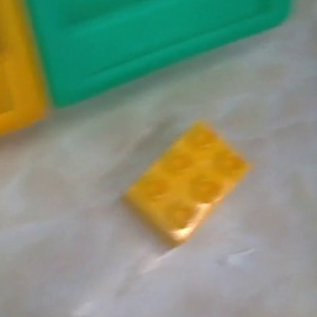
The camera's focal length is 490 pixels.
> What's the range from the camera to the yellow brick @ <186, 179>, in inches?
8.0 in
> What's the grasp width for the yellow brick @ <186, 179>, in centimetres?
3.0 cm
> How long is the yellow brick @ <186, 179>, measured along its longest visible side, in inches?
1.9 in
